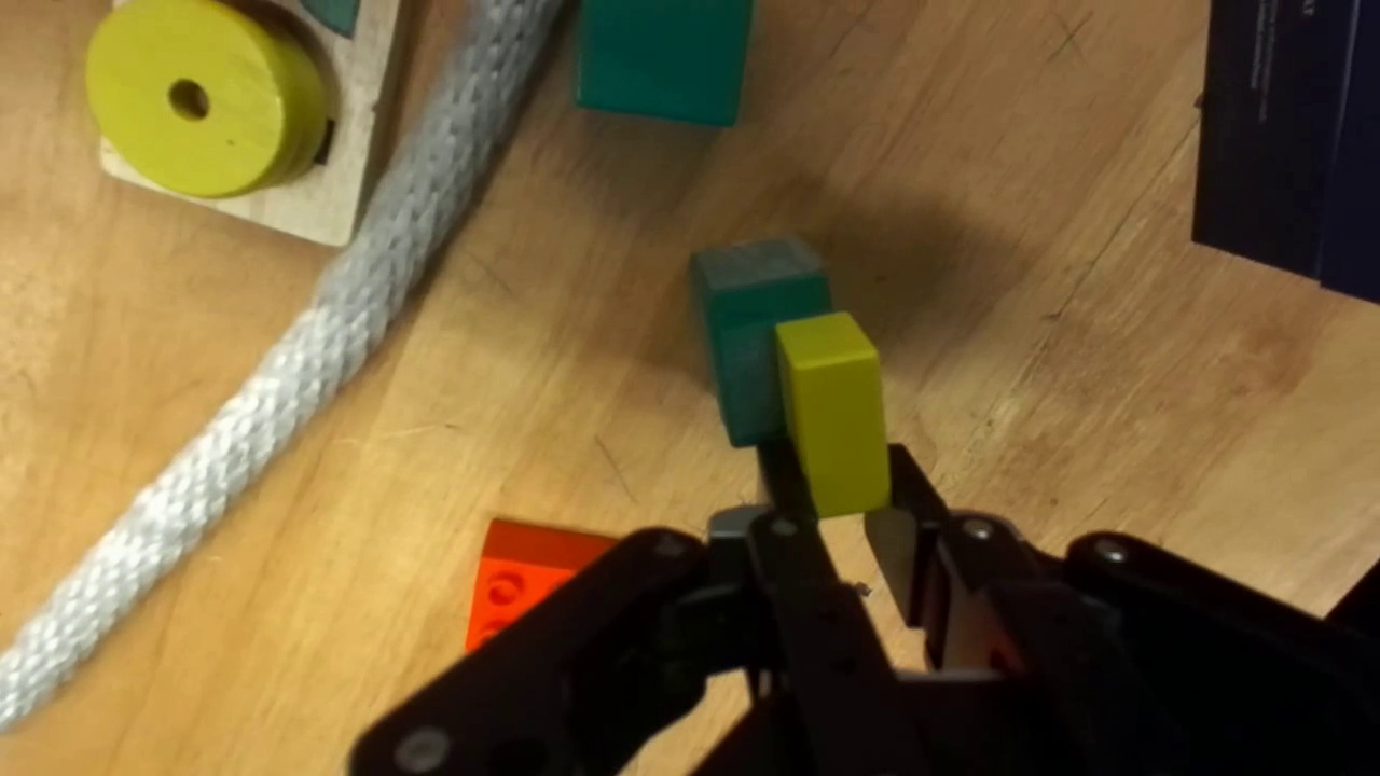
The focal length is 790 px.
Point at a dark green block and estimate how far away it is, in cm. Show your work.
Location: (663, 46)
Opposite edges: (580, 50), (743, 63)
Span in pixels = sqrt((743 - 580)**2 + (63 - 50)**2) = 164 px
Physical span ~ 3.3 cm
Distance = focal length * physical span / span in pixels = 790 * 3.3 / 164 = 15.9 cm
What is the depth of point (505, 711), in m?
0.087
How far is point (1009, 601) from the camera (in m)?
0.101
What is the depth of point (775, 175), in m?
0.194
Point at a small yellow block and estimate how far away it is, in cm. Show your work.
Location: (831, 364)
Opposite edges: (823, 315), (846, 513)
Span in pixels = sqrt((846 - 823)**2 + (513 - 315)**2) = 199 px
Physical span ~ 4.0 cm
Distance = focal length * physical span / span in pixels = 790 * 4.0 / 199 = 15.9 cm
